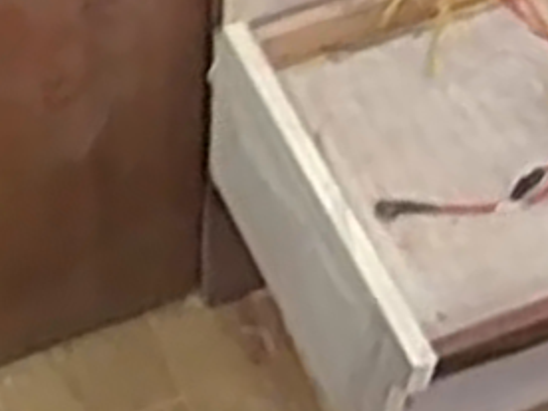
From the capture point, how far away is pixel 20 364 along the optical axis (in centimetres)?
178.9

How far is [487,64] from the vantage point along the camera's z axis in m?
1.378

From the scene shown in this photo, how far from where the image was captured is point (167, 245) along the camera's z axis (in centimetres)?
175.9

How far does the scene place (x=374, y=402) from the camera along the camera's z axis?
1.328 m

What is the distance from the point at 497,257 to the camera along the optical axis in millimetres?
1256

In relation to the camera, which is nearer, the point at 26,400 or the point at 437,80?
the point at 437,80

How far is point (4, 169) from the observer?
1.435m

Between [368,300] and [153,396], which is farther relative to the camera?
[153,396]

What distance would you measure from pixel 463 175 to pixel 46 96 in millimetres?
386

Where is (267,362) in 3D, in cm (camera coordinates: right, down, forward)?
(-0.8, 18.3, 180.4)

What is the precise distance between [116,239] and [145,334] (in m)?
0.163

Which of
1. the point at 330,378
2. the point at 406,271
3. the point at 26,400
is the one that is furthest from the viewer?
the point at 26,400

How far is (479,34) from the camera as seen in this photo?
139.0 centimetres

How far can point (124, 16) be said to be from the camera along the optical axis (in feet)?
4.335

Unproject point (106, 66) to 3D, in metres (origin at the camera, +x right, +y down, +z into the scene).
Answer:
(-0.154, -0.128, 1.405)

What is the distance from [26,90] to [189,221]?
1.346 ft

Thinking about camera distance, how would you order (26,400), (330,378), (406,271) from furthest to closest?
1. (26,400)
2. (330,378)
3. (406,271)

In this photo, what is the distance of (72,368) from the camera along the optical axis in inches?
70.46

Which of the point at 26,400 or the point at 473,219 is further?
the point at 26,400

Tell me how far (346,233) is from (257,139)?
124 millimetres

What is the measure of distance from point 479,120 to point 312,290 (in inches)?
8.23

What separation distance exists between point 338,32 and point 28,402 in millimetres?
633

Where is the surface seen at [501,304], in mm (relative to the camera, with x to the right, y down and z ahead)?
(179, 78, 1231)
